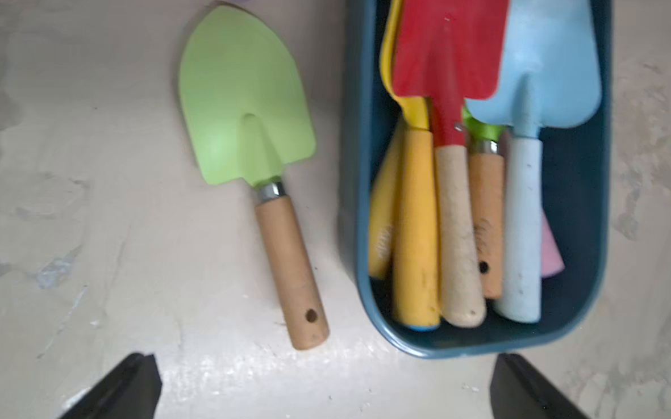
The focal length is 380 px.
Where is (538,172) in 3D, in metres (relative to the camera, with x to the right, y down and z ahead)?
(0.122, -0.022, 0.232)

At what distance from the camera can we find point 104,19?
0.193 m

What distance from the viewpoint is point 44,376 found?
0.687ft

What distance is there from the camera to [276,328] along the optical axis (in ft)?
0.812

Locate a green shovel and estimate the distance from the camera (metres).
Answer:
[245,104], 0.222 metres

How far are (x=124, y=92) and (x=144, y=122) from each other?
0.018 meters

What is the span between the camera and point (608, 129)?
0.768 feet

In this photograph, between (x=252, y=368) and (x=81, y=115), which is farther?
(x=252, y=368)

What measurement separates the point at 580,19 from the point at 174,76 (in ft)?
0.762

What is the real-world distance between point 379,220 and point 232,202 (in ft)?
0.291

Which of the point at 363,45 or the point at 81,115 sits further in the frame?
the point at 81,115

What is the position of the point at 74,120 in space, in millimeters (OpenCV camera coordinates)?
(-139, -45, 196)

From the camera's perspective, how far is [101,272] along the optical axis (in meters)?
0.211

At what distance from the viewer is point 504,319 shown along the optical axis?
0.241 meters

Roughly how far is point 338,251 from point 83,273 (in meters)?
0.145

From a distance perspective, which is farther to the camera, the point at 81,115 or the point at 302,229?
the point at 302,229

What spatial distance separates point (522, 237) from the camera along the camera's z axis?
0.763ft

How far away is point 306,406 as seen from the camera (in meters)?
0.261
